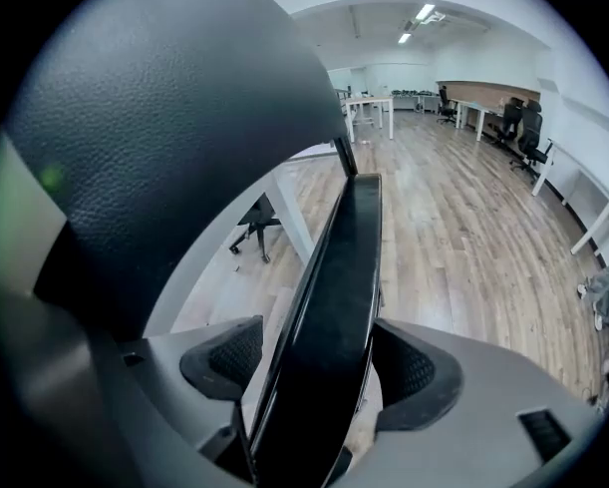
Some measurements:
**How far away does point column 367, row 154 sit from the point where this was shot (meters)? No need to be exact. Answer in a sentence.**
The distance from the camera to point column 367, row 154 comes out to 1.9m.

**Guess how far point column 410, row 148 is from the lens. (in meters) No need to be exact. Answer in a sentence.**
From the look of it, point column 410, row 148 is 1.7m from the camera.

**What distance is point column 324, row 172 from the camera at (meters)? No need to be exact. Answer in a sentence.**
The distance between the lens and point column 324, row 172 is 1.8m.

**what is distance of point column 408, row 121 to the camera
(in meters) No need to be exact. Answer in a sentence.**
From the look of it, point column 408, row 121 is 2.9m from the camera.

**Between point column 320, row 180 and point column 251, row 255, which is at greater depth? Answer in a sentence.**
Between point column 320, row 180 and point column 251, row 255, the more distant from the lens is point column 320, row 180.

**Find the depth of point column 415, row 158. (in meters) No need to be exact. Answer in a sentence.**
In camera coordinates, point column 415, row 158 has a depth of 1.5m.

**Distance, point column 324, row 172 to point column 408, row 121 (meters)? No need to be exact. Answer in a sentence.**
In the real scene, point column 324, row 172 and point column 408, row 121 are separated by 3.7m, point to point.

